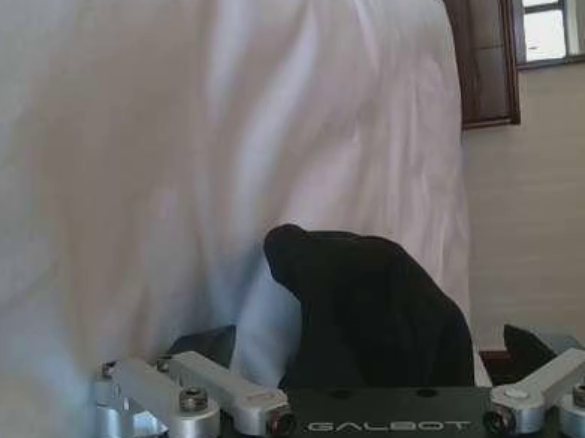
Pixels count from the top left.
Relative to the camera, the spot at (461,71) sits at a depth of 2.91 m.
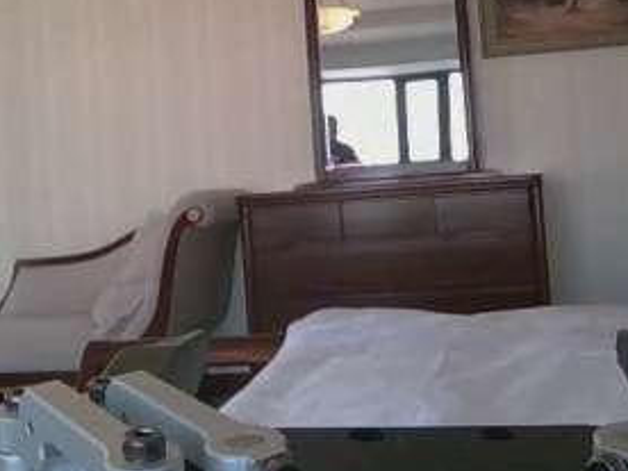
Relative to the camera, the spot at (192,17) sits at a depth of 3.93 m.
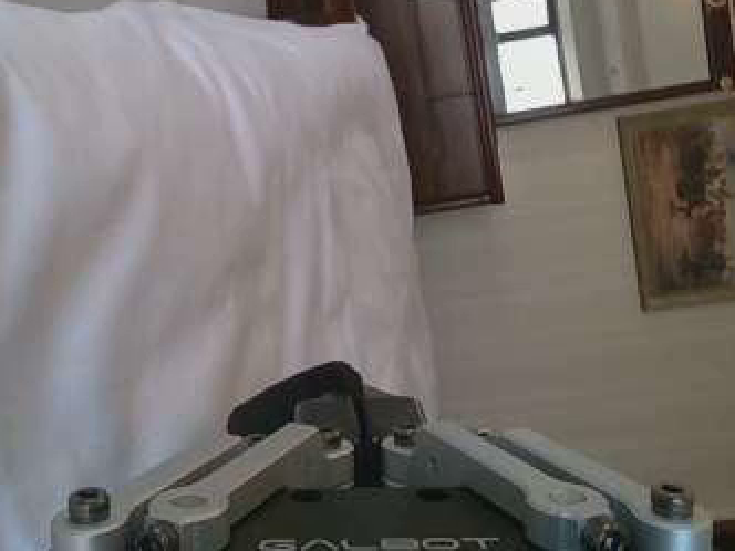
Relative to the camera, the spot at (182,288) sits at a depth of 0.31 m.
